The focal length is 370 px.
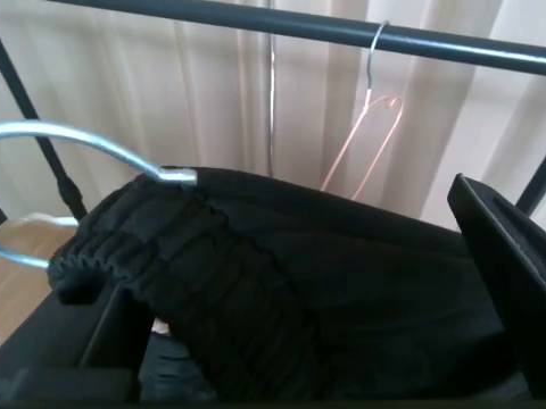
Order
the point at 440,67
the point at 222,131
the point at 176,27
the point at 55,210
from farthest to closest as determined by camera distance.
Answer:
the point at 55,210 → the point at 222,131 → the point at 176,27 → the point at 440,67

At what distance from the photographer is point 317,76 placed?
0.799 metres

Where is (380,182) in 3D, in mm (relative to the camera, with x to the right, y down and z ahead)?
(281, -57, 952)

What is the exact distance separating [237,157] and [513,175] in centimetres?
68.8

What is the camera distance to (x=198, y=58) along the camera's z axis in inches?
34.11

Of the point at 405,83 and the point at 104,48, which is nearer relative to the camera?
the point at 405,83

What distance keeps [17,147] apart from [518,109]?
5.254 feet

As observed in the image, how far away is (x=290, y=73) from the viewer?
0.807 m

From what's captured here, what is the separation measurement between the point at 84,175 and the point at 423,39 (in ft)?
4.229

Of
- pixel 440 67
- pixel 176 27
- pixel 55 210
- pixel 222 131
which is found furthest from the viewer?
pixel 55 210

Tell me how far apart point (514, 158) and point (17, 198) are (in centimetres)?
186.9

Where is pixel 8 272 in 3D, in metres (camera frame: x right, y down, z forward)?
(-1.081, 0.278, 1.554)

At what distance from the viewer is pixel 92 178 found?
1336 millimetres

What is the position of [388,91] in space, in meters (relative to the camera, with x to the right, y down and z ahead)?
(0.245, -0.239, 0.770)

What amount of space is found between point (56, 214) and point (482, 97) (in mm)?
1715

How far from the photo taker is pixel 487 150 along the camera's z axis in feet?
2.581

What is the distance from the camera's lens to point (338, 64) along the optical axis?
30.17 inches

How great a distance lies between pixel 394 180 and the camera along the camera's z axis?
93.1cm

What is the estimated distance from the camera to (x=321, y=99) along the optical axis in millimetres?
834

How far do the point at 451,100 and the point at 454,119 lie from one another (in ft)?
0.143

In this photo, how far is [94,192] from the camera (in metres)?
1.395

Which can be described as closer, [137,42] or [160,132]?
[137,42]

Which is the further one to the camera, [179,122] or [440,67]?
[179,122]
